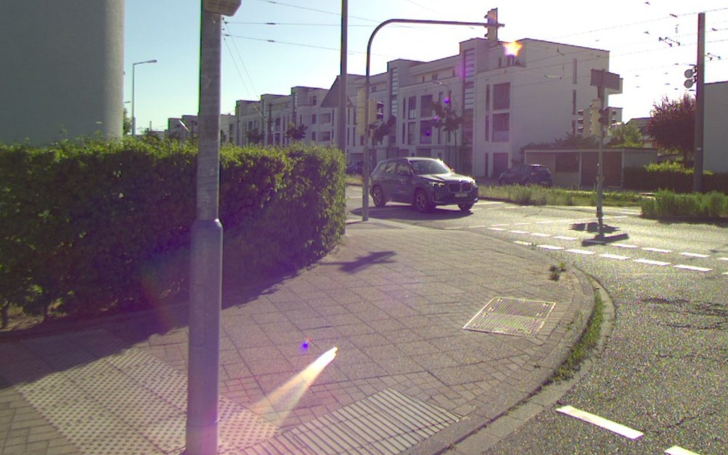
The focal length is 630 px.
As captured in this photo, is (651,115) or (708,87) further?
(651,115)

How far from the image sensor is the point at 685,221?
575 inches

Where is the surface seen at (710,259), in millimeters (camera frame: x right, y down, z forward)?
(5599, 474, 8979)

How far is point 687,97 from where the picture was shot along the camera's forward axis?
43159 millimetres

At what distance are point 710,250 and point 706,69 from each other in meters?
28.2

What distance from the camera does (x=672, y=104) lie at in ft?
147

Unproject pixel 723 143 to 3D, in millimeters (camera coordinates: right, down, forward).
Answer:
(23709, -4898, 36083)

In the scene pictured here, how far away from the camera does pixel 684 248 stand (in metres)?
10.0

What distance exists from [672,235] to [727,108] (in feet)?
99.9

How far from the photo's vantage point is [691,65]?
1307 inches

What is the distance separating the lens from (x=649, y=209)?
55.3 feet

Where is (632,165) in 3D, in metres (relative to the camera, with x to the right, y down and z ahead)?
(18.76, -3.76, 38.06)

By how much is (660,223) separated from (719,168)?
2793 cm

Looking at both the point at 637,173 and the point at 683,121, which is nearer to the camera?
the point at 637,173

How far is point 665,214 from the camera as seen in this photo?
15.7 m

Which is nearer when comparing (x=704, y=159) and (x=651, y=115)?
(x=704, y=159)

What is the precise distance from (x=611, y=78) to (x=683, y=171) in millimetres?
28164

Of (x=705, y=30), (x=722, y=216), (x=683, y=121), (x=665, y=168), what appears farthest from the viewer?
(x=683, y=121)

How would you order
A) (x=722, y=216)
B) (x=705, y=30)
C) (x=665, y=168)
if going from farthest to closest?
(x=665, y=168)
(x=705, y=30)
(x=722, y=216)

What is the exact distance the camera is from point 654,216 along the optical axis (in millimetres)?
15455

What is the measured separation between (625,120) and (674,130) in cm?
3544

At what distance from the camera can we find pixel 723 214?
15084mm

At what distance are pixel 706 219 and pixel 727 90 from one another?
2658 centimetres
